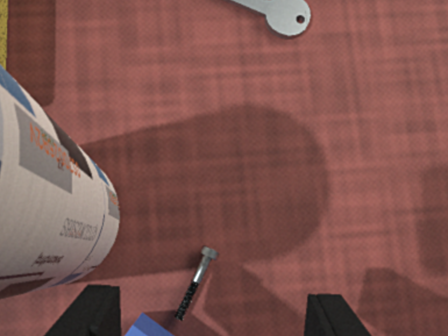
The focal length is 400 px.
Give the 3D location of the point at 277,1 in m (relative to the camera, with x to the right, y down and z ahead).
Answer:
(0.023, -0.071, 0.182)

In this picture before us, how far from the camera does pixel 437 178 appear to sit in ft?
0.575

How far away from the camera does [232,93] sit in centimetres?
17.5

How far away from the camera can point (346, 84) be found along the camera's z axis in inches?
7.11

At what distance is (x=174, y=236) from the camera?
0.521ft

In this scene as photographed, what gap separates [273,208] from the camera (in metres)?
0.165

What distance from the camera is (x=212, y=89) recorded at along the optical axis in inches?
6.85

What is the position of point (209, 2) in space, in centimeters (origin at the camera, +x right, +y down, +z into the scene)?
(-0.7, -7.1, 18.3)

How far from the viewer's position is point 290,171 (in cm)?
17.0

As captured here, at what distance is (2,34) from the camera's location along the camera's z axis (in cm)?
16.4

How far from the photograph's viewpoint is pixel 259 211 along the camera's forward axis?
165 mm

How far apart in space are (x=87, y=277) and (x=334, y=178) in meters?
0.108

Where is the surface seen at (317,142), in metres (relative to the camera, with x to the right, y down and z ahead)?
(0.040, -0.010, 0.174)
